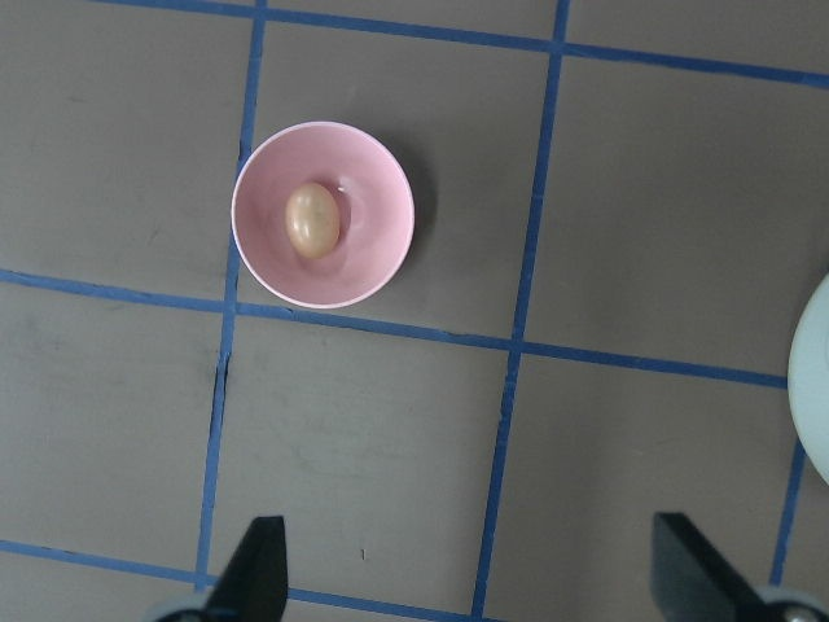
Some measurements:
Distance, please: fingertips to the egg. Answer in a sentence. The Euclidean distance from the gripper fingertips to the egg is 340 millimetres.
